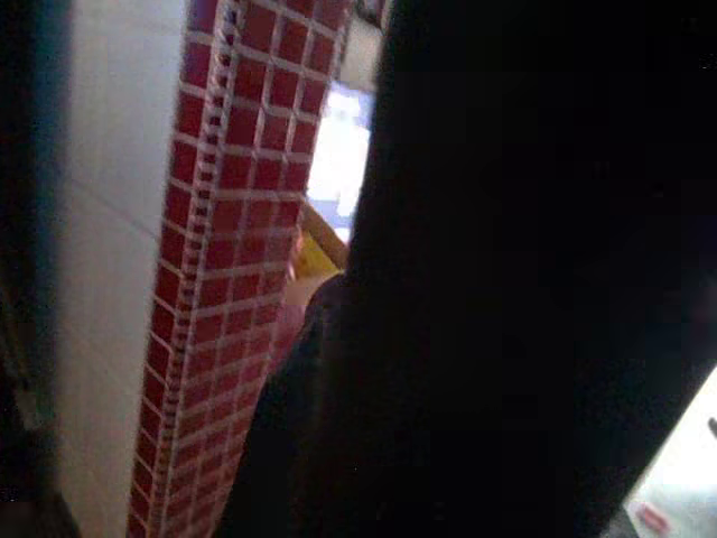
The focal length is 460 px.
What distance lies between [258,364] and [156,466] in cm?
17.6

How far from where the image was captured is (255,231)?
538 mm

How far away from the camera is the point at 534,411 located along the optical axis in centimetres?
6.0

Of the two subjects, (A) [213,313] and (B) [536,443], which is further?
(A) [213,313]

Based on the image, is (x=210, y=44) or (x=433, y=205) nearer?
(x=433, y=205)

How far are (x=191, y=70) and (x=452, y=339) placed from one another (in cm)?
46.9

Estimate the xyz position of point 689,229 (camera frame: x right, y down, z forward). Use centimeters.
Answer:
(3.9, -0.4, 5.3)

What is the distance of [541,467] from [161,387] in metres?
0.567

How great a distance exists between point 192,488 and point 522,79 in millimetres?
720

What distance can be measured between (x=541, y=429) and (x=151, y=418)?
0.615 m

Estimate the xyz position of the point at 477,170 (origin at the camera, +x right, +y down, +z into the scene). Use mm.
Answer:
(14, -11, 55)

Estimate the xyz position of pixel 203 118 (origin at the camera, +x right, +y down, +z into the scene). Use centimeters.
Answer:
(-14.9, -14.2, 44.2)

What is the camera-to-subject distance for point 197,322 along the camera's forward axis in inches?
20.63

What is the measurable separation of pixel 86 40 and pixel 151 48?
0.545 feet

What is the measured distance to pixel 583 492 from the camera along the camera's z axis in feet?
0.198

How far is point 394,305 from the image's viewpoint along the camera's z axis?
60mm

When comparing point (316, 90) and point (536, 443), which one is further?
point (316, 90)

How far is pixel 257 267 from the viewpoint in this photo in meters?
0.565

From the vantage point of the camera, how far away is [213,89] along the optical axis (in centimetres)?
43.0

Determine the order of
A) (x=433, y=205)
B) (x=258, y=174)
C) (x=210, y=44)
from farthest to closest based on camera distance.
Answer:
(x=258, y=174) > (x=210, y=44) > (x=433, y=205)

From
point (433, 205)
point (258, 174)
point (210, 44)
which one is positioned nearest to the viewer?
point (433, 205)

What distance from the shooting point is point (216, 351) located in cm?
56.9

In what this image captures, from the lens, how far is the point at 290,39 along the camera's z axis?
463 mm
